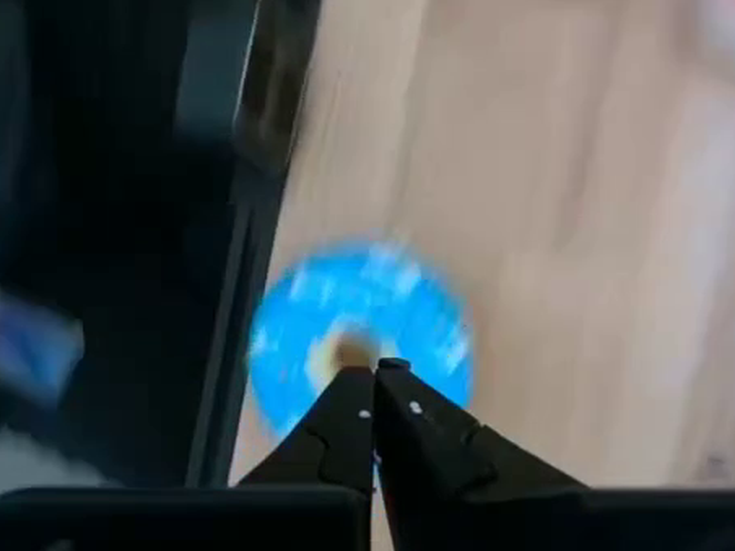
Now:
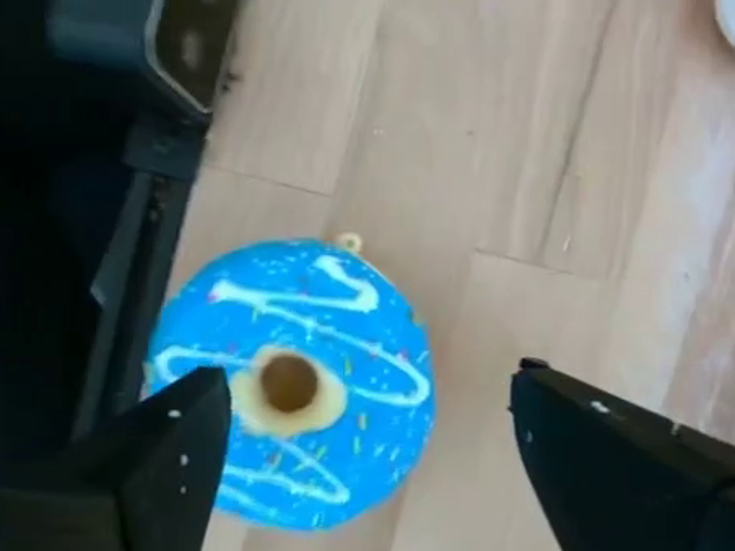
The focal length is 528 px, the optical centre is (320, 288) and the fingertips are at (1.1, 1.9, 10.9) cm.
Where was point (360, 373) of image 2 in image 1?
[409, 333]
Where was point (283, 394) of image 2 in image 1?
[351, 355]
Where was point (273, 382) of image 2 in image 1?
[345, 350]
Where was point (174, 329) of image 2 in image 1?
[267, 316]
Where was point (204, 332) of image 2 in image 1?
[289, 316]
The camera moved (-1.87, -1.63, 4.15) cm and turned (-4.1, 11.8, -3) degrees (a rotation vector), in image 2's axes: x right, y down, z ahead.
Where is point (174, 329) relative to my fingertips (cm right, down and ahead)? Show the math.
Same point in image 1: (267, 316)
Lens distortion: small
With the camera's turn undone = (267, 316) rotated by (4.1, -11.8, 3) degrees = (153, 273)
Shift in y = 273 - 329 = -56 px
Pixels from centre = 273 - 288 = -15 px
Depth = (focal length * move down - pixels from centre * move ahead) / shift = (528 * (-1.63) - (-15) * 4.15) / (-56) = (-860.64 - (-62.25)) / (-56) = -798.39 / (-56) = 14.3 cm
Right of the camera = (x - centre x) * depth / focal length = (174 - 320) * 14.3 / 528 = -4.0 cm
Down from the camera = (y - centre y) * depth / focal length = (329 - 288) * 14.3 / 528 = 1.1 cm
From the fingertips = (right, down, depth) - fingertips = (-4.0, 1.1, 14.3) - (1.1, 1.9, 10.9) = (-5.1, -0.8, 3.4) cm
If I closed now, would that point be between the fingertips? no
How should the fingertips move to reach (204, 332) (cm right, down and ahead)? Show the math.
Same point in image 1: (289, 316)
Lens distortion: small
With the camera's turn undone = (289, 316) rotated by (4.1, -11.8, 3) degrees = (177, 274)
Shift in y = 274 - 332 = -58 px
Pixels from centre = 274 - 288 = -14 px
Depth = (focal length * move down - pixels from centre * move ahead) / shift = (528 * (-1.63) - (-14) * 4.15) / (-58) = (-860.64 - (-58.1)) / (-58) = -802.54 / (-58) = 13.8 cm
Right of the camera = (x - centre x) * depth / focal length = (204 - 320) * 13.8 / 528 = -3.0 cm
Down from the camera = (y - centre y) * depth / focal length = (332 - 288) * 13.8 / 528 = 1.2 cm
From the fingertips = (right, down, depth) - fingertips = (-3.0, 1.2, 13.8) - (1.1, 1.9, 10.9) = (-4.1, -0.7, 2.9) cm
If I closed now, would that point be between the fingertips? no
